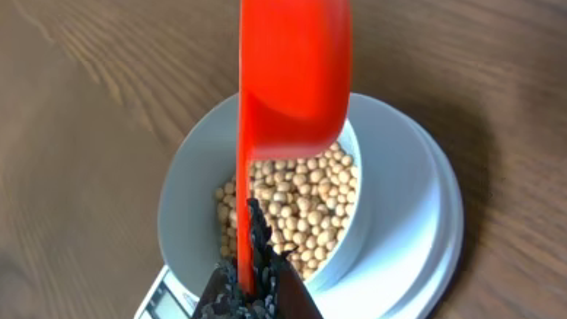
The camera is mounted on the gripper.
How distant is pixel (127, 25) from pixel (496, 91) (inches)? They're about 16.0 inches apart.
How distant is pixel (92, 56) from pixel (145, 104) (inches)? They're about 5.9 inches apart.
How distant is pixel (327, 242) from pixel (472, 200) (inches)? They're about 3.3 inches apart.
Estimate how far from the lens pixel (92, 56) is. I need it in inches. Roughly 21.3 inches from the viewpoint.
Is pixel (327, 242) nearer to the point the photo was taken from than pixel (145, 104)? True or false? True.
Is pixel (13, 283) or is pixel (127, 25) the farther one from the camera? The farther one is pixel (127, 25).
